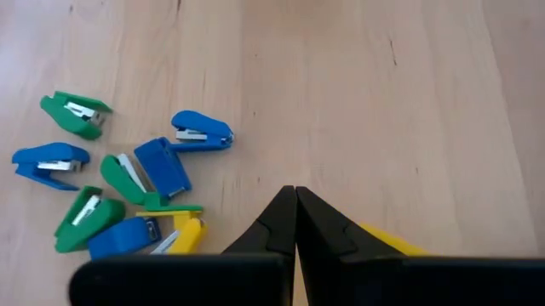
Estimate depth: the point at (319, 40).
That's 21.1 centimeters.
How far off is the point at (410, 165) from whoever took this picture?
It's roughly 18.8 centimeters from the lens.
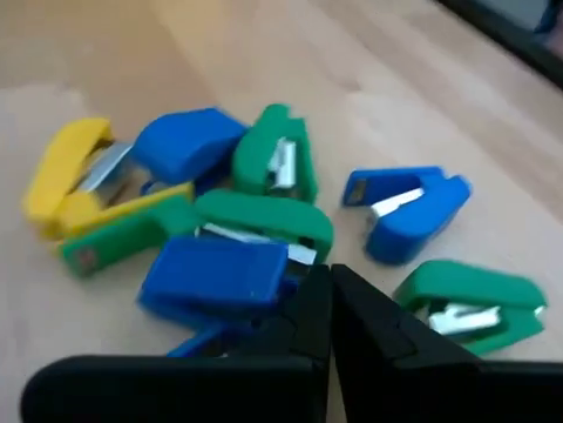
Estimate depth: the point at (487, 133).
That's 17.0 centimeters.
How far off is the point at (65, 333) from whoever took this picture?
It's roughly 9.3 centimeters from the lens.
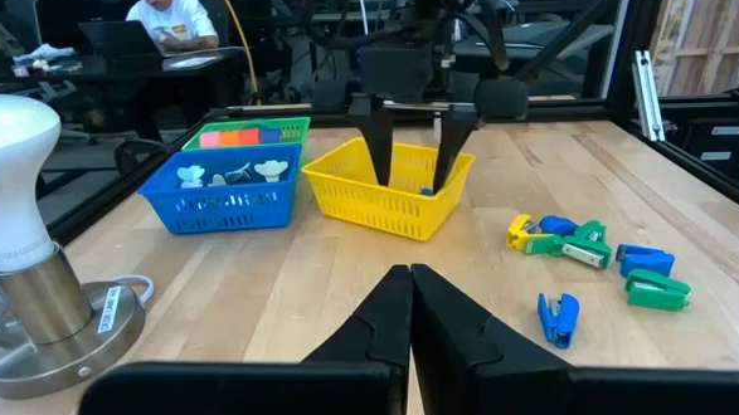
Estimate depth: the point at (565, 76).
That's 75.8 centimeters.
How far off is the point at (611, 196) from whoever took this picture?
It's roughly 45.1 centimeters from the lens.
